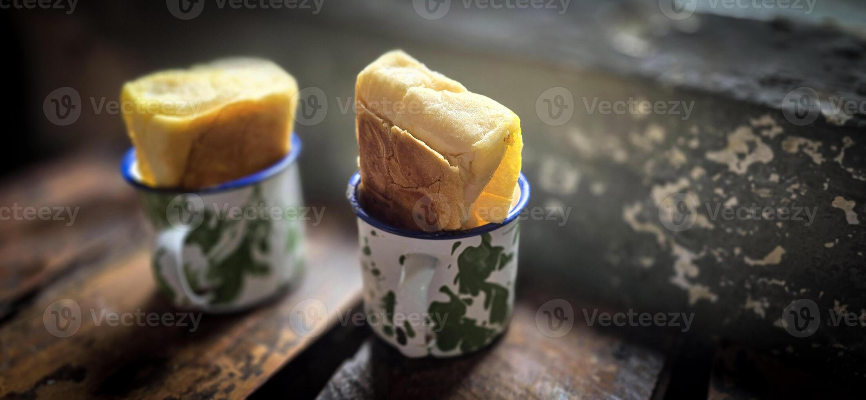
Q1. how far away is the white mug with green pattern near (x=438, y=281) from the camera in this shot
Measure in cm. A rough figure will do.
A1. 36 centimetres.

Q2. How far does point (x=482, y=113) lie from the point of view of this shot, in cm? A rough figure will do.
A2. 32 centimetres.

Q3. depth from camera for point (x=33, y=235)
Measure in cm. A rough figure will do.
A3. 50 centimetres.

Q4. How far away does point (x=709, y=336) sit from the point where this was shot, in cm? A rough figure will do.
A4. 42 centimetres.

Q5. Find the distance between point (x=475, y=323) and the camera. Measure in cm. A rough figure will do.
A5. 38 centimetres.

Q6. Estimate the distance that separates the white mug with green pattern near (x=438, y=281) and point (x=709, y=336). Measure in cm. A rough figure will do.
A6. 17 centimetres.

